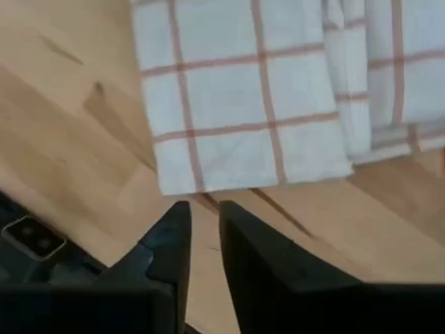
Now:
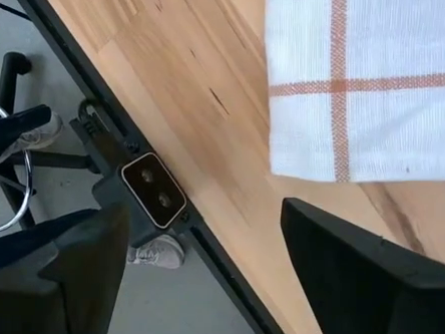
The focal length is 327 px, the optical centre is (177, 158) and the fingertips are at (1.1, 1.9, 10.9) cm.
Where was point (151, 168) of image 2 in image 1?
[31, 225]
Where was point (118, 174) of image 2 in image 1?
[0, 234]
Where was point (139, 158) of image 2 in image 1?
[18, 221]
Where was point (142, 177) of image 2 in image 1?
[24, 232]
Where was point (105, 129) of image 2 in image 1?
out of view
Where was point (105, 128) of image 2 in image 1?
out of view
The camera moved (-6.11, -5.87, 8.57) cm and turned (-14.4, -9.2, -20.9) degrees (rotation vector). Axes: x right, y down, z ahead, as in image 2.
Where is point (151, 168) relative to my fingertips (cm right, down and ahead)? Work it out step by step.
In image 1: (31, 225)
Lens distortion: small
Without the rotation = (31, 225) rotated by (14.4, 9.2, 20.9) degrees = (91, 98)
Shift in y = 98 − 168 = -70 px
Pixels from centre = 98 − 158 = -60 px
Depth = (focal length × move down − pixels from centre × move ahead) / shift = (327 × (-5.87) − (-60) × 8.57) / (-70) = (-1919.49 − (-514.2)) / (-70) = -1405.29 / (-70) = 20.1 cm
Right of the camera = (x − centre x) × depth / focal length = (151 − 177) × 20.1 / 327 = -1.6 cm
Down from the camera = (y − centre y) × depth / focal length = (168 − 158) × 20.1 / 327 = 0.6 cm
Offset = (right, down, depth) − fingertips = (-1.6, 0.6, 20.1) − (1.1, 1.9, 10.9) = (-2.7, -1.3, 9.2) cm
Between the fingers? no
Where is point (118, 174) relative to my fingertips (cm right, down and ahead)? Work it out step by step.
In image 1: (0, 234)
Lens distortion: small
Without the rotation = (0, 234) rotated by (14.4, 9.2, 20.9) degrees = (63, 96)
Shift in y = 96 − 174 = -78 px
Pixels from centre = 96 − 158 = -62 px
Depth = (focal length × move down − pixels from centre × move ahead) / shift = (327 × (-5.87) − (-62) × 8.57) / (-78) = (-1919.49 − (-531.34)) / (-78) = -1388.15 / (-78) = 17.8 cm
Right of the camera = (x − centre x) × depth / focal length = (118 − 177) × 17.8 / 327 = -3.2 cm
Down from the camera = (y − centre y) × depth / focal length = (174 − 158) × 17.8 / 327 = 0.9 cm
Offset = (right, down, depth) − fingertips = (-3.2, 0.9, 17.8) − (1.1, 1.9, 10.9) = (-4.3, -1.0, 6.9) cm
Between the fingers? no
